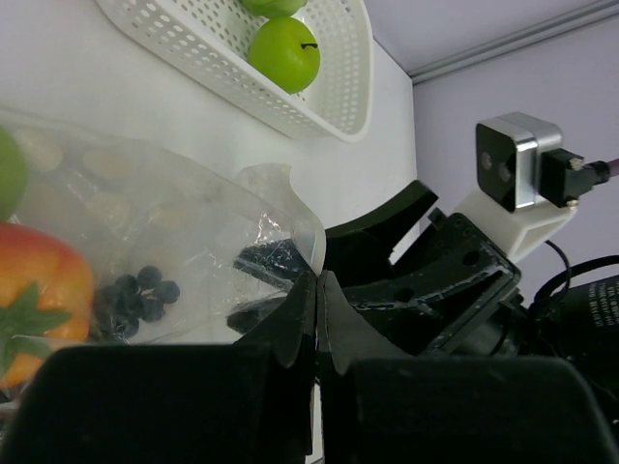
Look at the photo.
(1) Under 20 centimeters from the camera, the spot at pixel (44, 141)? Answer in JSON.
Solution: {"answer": false}
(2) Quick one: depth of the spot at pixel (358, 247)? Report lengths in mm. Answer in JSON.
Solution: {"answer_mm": 225}
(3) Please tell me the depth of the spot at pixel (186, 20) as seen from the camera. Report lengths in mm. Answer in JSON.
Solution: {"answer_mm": 278}
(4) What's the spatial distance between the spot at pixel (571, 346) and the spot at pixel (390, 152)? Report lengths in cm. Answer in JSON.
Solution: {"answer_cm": 58.2}
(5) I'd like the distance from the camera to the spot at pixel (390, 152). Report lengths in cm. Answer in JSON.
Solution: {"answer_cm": 73.5}
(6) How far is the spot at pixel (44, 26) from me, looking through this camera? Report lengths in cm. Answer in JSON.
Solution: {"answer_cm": 28.0}
